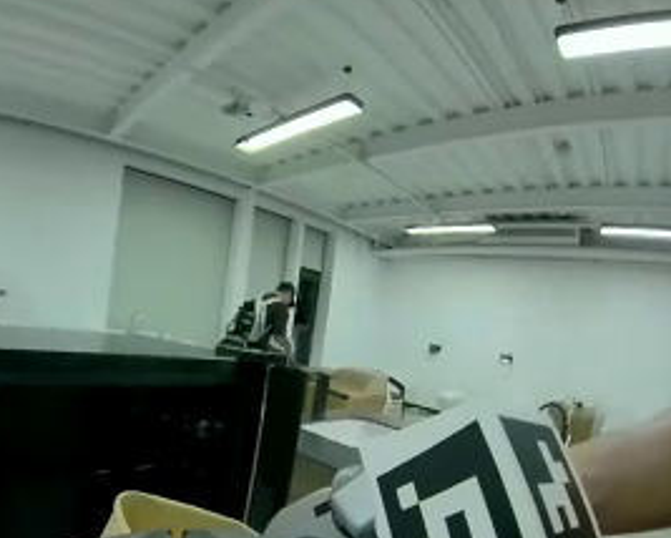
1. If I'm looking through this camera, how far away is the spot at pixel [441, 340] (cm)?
614.0
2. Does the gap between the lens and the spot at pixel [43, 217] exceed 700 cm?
No
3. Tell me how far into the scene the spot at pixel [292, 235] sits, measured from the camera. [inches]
217.8
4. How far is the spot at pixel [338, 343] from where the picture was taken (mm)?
5984
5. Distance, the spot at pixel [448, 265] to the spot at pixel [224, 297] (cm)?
353.5
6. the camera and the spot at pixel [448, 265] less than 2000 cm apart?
Yes
